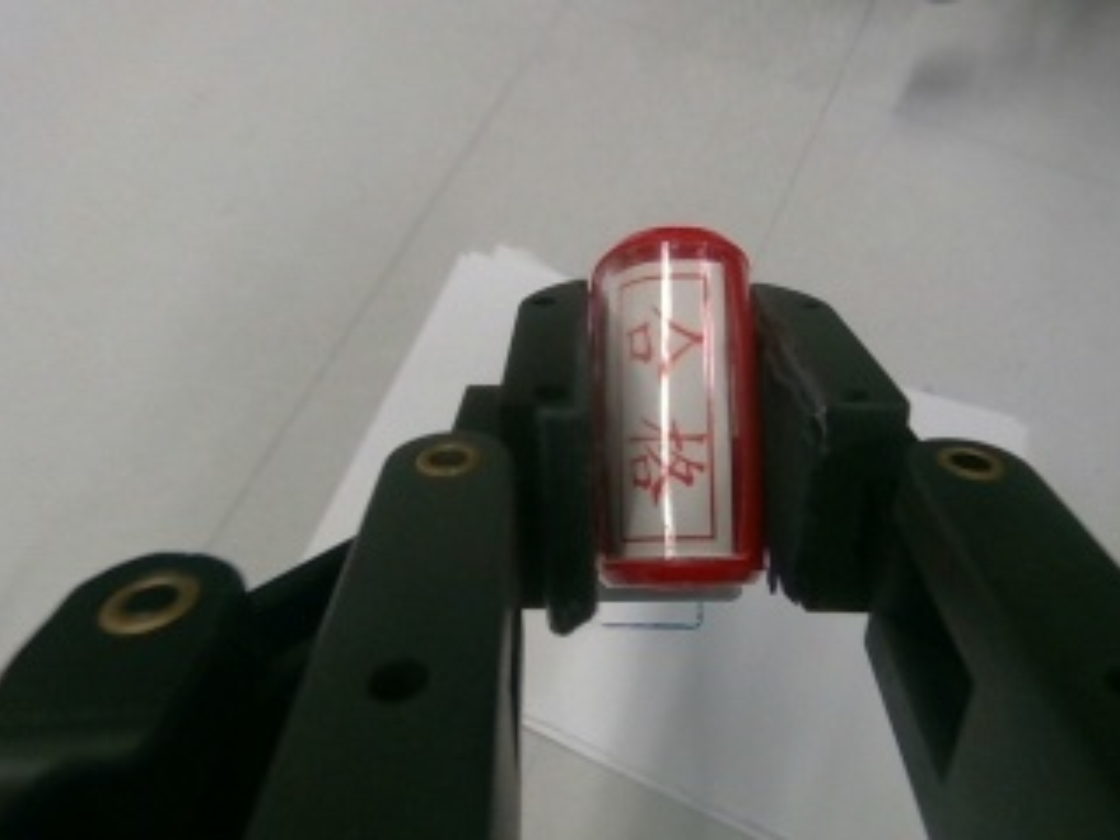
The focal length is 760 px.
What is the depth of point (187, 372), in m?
0.20
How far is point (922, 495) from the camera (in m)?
0.07
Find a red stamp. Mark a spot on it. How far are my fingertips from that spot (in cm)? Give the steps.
Where the fingertips would meet: at (649, 387), depth ~ 10.8 cm
Red stamp: at (673, 407), depth ~ 10.0 cm
Ahead = object depth - fingertip depth = 10.0 - 10.8 = -0.8 cm
Right of the fingertips ~ 0.3 cm
Down from the fingertips ~ 0.3 cm
Straight-line distance = sqrt(ahead**2 + right**2 + down**2) = sqrt((-0.8)**2 + 0.3**2 + 0.3**2) = 0.9 cm
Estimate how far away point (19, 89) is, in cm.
23.6
